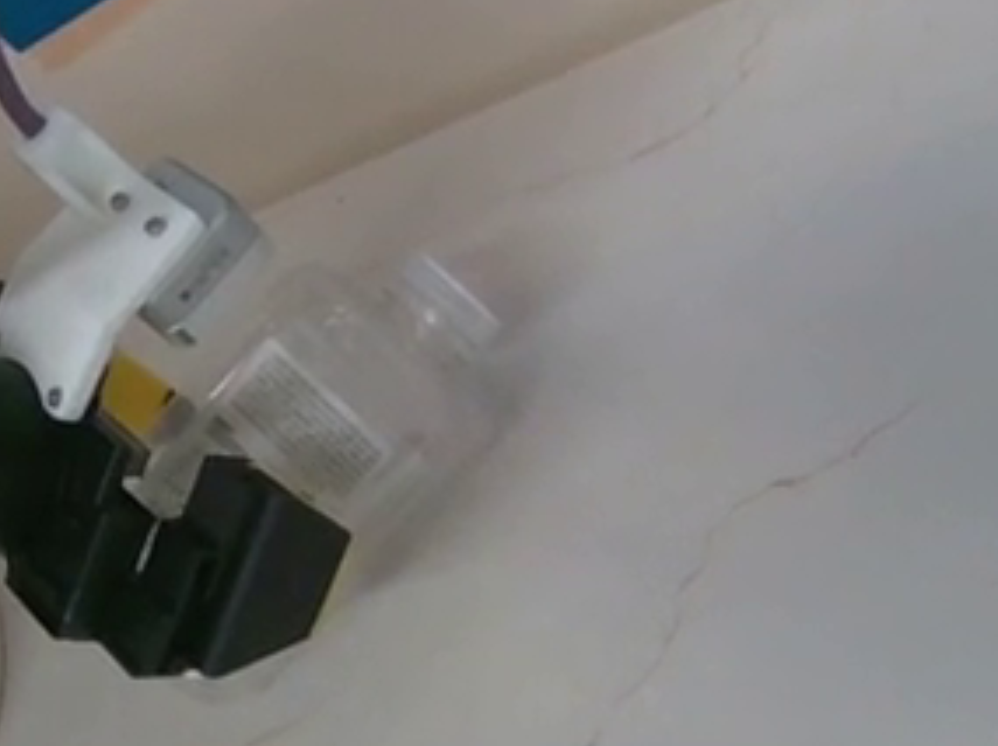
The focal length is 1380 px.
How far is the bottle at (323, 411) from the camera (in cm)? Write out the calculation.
Real size ≈ 8.4 cm
Edges: (249, 337), (418, 505)
Apparent size = √((418 - 249)² + (505 - 337)²) = 238 px
Depth = focal length · real size / apparent size = 1380 · 8.4 / 238 = 48.7 cm
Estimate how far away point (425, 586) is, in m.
0.478
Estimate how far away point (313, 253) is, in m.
0.627
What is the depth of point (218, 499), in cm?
38.6
